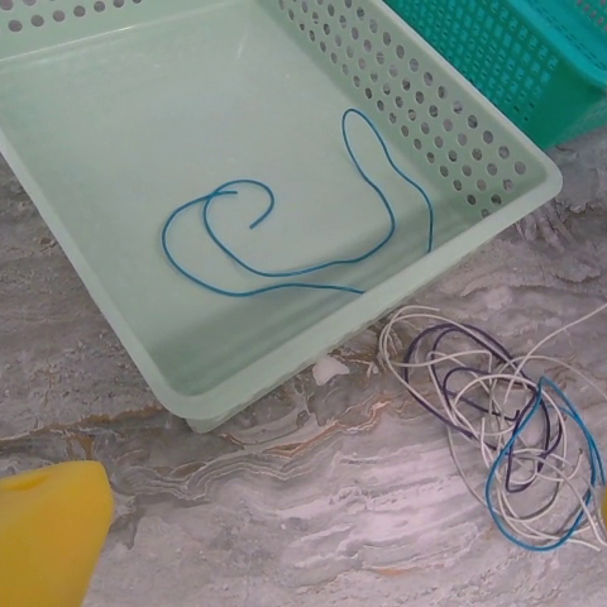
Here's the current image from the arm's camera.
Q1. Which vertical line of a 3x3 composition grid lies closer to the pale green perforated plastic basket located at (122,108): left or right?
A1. left

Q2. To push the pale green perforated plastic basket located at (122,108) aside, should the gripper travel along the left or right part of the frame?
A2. left

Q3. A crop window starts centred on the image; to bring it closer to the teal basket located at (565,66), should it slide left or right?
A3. right

